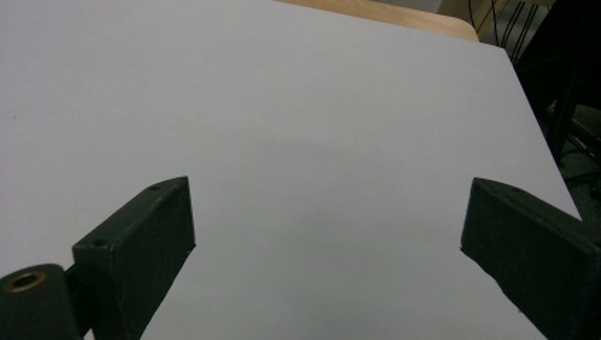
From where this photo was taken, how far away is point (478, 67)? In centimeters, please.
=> 28.1 cm
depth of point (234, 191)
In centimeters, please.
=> 17.3 cm
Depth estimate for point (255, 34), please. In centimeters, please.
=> 27.7 cm
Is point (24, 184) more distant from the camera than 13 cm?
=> yes
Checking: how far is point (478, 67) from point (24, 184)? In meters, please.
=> 0.347 m
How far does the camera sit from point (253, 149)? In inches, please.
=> 7.6 in
